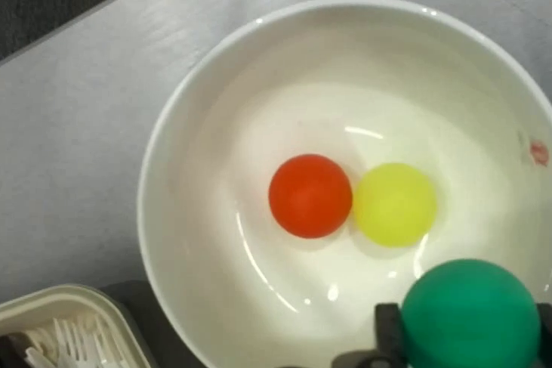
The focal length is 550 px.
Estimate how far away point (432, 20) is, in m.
0.196
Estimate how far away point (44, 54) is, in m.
0.285
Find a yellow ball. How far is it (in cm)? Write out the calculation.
Pixel: (395, 204)
Endpoints: (353, 205), (437, 205)
Size in the image = 437 - 353 = 84 px
Physical size ≈ 3.9 cm
Distance = focal length · physical size / size in the image = 550 · 3.9 / 84 = 25.5 cm
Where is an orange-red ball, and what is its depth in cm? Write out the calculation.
Pixel: (310, 196)
Endpoints: (268, 196), (352, 196)
Size in the image = 352 - 268 = 84 px
Physical size ≈ 3.9 cm
Distance = focal length · physical size / size in the image = 550 · 3.9 / 84 = 25.5 cm
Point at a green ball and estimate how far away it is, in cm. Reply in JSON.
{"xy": [470, 326], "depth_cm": 15.1}
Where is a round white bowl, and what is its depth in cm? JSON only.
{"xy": [476, 138], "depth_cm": 25.5}
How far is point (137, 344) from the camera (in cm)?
28.0
